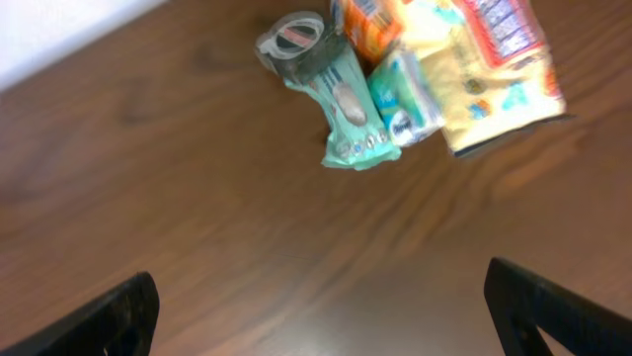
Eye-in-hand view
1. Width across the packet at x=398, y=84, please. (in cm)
Roughly 4.5 cm.
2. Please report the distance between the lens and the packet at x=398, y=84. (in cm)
Roughly 26.1 cm.
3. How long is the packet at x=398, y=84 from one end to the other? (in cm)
Roughly 7.4 cm.
